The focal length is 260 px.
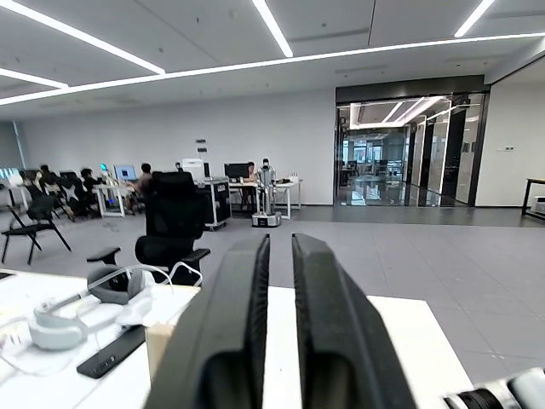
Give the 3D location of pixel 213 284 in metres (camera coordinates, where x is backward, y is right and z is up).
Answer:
(-0.068, -0.017, -0.016)

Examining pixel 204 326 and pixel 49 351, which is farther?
pixel 49 351

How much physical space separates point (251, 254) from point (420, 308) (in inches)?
29.93

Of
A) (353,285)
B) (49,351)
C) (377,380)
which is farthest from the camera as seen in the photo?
(49,351)

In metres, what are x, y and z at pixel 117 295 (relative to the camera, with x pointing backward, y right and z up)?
(-0.776, -0.483, -0.215)

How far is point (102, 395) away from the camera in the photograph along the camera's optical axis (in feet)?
1.532

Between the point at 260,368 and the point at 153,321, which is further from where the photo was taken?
the point at 153,321

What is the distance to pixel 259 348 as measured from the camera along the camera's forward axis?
64 millimetres

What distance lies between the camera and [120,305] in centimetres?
76.7

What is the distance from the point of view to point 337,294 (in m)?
0.063

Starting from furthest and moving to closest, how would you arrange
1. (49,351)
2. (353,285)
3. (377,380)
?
(49,351) → (353,285) → (377,380)

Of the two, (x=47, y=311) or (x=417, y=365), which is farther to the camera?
(x=47, y=311)

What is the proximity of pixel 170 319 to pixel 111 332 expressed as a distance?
135mm

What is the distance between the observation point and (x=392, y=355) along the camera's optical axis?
0.053m

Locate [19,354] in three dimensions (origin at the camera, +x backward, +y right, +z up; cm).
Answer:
(-57.3, -58.9, -29.8)

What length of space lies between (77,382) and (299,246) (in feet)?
2.140

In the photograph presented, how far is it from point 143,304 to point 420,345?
70.1cm

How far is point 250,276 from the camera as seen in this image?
70 millimetres

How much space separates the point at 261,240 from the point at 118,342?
688 millimetres

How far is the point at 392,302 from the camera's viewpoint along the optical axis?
0.727 metres

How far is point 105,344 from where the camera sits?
59.8 cm

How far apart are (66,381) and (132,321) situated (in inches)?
6.64

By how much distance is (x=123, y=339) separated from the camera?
24.02 inches
